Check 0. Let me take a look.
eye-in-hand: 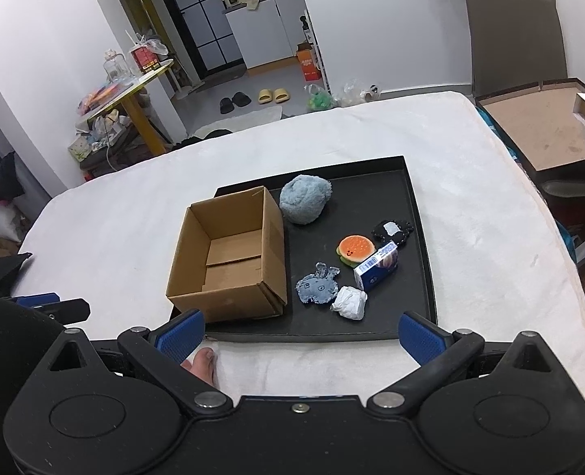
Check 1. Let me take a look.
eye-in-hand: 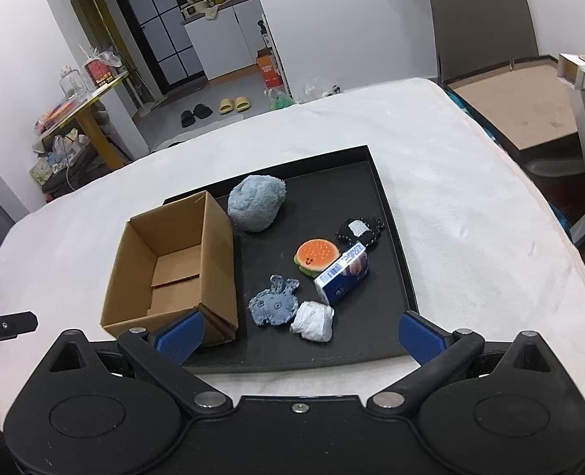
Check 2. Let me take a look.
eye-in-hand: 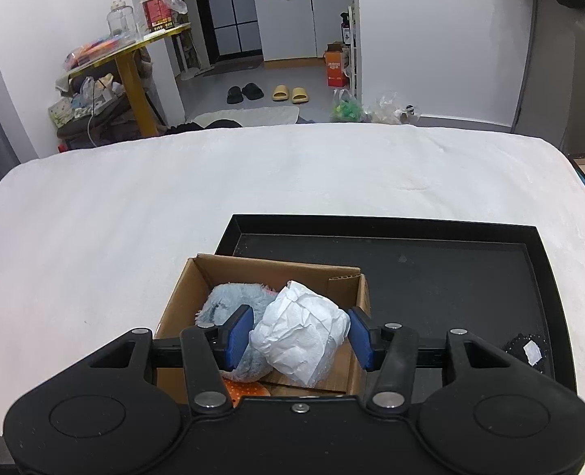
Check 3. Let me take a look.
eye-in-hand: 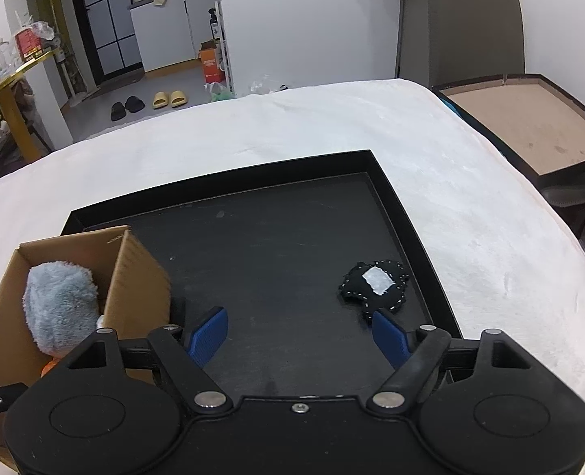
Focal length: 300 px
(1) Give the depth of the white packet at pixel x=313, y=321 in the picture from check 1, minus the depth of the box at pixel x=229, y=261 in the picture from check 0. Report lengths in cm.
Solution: -19.4
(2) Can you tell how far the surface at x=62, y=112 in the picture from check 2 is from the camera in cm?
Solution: 109.0
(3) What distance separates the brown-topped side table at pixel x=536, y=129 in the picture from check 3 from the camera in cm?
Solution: 43.4
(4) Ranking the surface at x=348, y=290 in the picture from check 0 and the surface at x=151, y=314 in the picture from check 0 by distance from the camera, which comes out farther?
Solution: surface at x=151, y=314 in the picture from check 0
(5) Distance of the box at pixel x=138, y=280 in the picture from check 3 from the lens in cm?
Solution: 19.5
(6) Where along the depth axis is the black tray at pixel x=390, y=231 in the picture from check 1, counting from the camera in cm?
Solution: 39.5
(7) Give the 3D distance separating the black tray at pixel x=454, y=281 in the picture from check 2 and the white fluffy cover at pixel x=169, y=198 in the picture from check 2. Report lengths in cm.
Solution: 44.5
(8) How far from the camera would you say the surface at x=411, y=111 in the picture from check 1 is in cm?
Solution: 57.7
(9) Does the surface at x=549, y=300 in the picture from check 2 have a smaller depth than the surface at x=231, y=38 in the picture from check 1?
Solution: Yes
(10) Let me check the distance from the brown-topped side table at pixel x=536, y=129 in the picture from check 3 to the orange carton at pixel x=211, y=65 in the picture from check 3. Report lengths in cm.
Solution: 186.4
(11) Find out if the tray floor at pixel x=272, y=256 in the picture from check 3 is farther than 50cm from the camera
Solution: No
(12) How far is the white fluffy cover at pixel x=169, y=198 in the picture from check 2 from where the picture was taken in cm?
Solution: 48.4
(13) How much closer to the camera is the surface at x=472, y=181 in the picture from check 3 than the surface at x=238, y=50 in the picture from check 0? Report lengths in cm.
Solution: 237.4
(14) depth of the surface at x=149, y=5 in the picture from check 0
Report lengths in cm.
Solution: 223.5
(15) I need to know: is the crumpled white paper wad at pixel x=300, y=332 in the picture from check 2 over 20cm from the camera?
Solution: No
